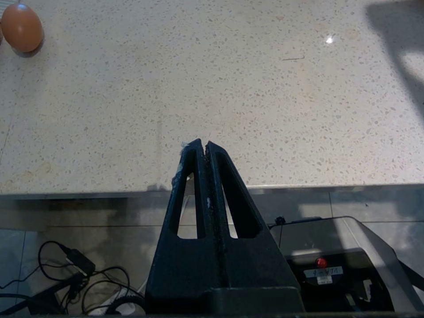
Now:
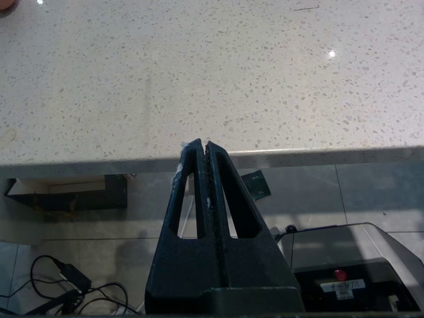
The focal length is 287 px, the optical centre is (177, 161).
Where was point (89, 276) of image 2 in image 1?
[93, 260]
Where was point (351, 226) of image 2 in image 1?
[334, 219]
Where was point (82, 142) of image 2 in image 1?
[106, 175]
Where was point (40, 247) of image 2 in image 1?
[46, 233]
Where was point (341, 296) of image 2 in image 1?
[321, 281]
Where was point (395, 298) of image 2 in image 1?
[369, 282]
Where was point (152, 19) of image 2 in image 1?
[162, 64]
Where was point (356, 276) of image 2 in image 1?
[335, 264]
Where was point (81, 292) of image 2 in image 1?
[86, 275]
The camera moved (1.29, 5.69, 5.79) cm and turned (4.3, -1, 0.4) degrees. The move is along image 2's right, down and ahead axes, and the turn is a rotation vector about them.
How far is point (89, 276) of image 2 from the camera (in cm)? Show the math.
Same point in image 1: (93, 260)
Lens distortion: small
Without the rotation = (93, 260) rotated by (-4.3, 1, -0.4) degrees = (97, 285)
Parallax in y = 285 − 276 = 9 px, too small to triangulate
Depth by eye ≈ 104.5 cm
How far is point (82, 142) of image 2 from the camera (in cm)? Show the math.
Same point in image 1: (106, 175)
Lens distortion: small
Without the rotation = (106, 175) rotated by (-4.3, 1, -0.4) degrees = (111, 197)
Parallax in y = 197 − 142 = 55 px
Pixels from centre = 197 − 161 = 36 px
Depth = (focal length × move down − pixels from centre × move ahead) ÷ parallax = (287 × 5.69 − 36 × 5.79) ÷ 55 = (1633.03 − 208.44) ÷ 55 = 1424.59 ÷ 55 = 25.9 cm
